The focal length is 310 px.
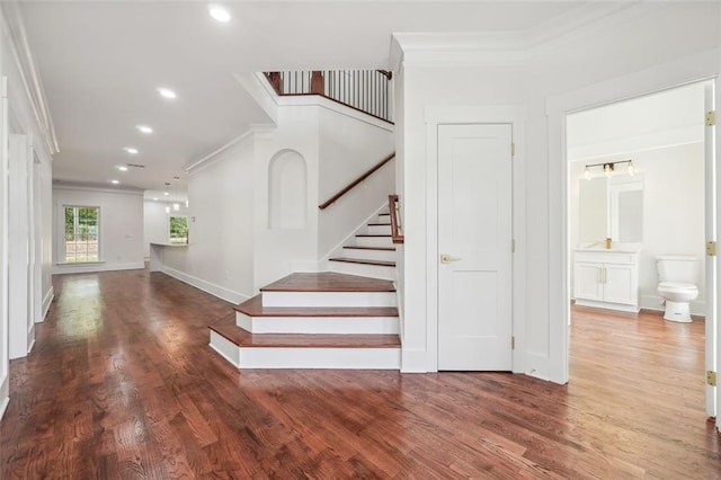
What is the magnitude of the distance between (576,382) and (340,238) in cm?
319

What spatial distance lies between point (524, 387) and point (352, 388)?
129 centimetres

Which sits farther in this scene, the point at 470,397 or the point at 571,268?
the point at 571,268

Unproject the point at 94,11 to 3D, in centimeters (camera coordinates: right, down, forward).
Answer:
(-183, -157, 216)

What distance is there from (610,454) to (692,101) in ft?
14.8

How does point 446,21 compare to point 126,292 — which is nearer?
point 446,21

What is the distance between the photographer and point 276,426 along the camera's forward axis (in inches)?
73.7

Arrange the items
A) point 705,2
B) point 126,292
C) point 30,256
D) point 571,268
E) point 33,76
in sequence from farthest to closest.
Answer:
1. point 126,292
2. point 571,268
3. point 30,256
4. point 33,76
5. point 705,2

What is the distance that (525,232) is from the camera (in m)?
2.55

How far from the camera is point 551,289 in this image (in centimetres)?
244

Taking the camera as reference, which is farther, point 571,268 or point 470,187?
point 571,268

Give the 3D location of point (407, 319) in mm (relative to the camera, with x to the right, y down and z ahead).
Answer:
(390, 662, 2617)

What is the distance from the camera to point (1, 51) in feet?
6.86

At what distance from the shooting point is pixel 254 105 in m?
3.69

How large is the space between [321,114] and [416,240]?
2688 mm

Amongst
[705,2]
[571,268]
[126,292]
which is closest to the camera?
[705,2]

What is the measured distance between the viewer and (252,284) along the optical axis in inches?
178

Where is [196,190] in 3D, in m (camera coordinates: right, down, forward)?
(-3.35, -1.00, 6.42)

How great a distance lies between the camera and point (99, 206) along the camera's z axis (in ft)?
31.4

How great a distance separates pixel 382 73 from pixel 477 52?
352 cm

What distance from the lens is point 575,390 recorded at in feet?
7.56

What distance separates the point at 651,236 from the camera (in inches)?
181

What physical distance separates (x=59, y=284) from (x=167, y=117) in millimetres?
6042
